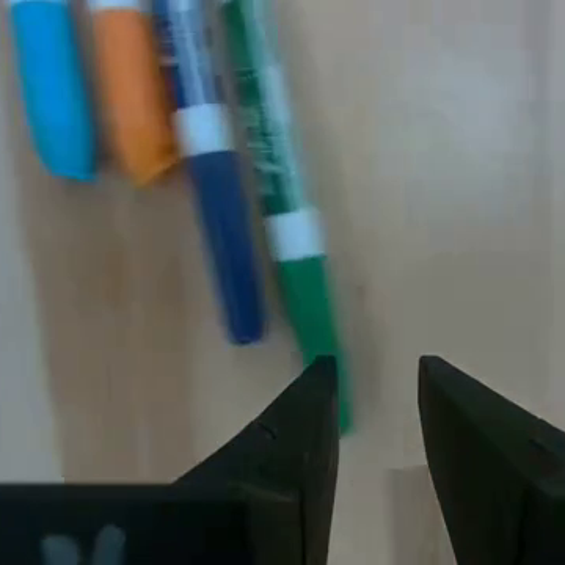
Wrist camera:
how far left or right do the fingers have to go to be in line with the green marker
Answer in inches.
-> 0.8 in to the left.
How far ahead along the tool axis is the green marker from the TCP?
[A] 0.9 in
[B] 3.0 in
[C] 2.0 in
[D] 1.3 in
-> A
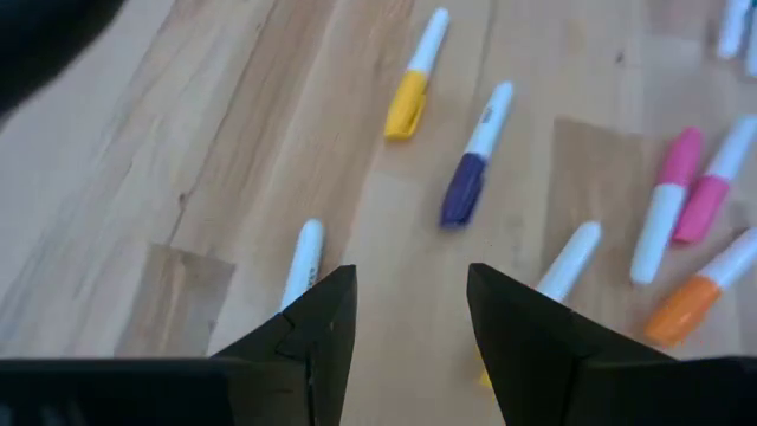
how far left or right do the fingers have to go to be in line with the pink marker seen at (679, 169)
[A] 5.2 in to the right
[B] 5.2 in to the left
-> A
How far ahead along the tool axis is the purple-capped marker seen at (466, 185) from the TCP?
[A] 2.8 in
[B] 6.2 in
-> A
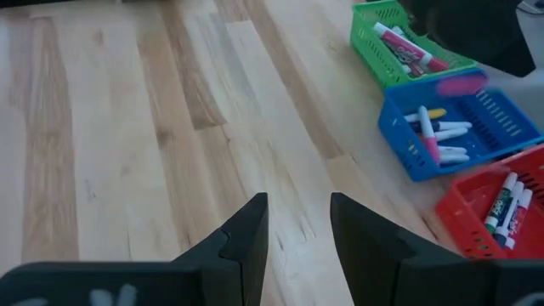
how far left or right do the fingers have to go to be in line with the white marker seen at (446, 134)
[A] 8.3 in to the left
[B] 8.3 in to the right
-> B
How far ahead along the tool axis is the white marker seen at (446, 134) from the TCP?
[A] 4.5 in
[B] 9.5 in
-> B
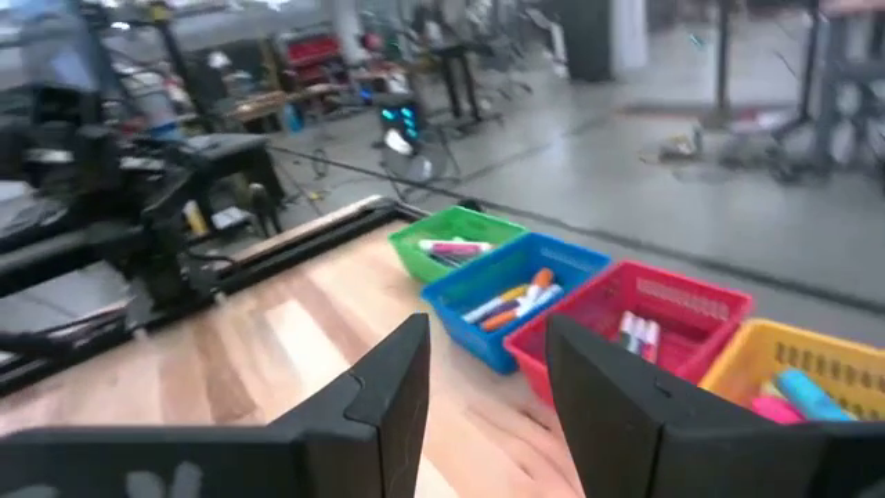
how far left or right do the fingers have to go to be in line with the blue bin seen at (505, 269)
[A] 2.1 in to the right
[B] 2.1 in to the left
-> A
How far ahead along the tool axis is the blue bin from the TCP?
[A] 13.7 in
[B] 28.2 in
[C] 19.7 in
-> A
